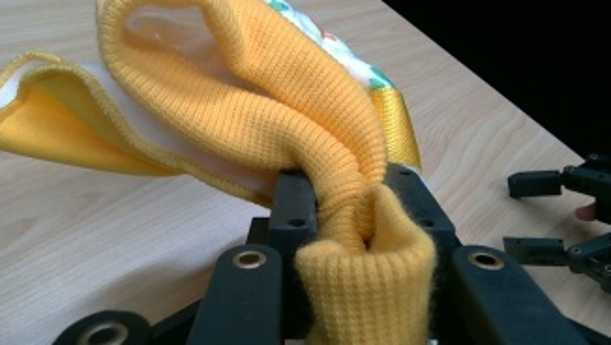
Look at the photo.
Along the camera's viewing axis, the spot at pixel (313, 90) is 98 mm out.
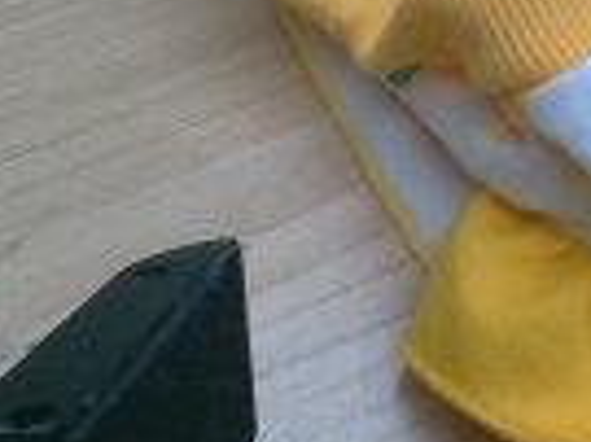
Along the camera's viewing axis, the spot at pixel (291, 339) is 167 mm out.
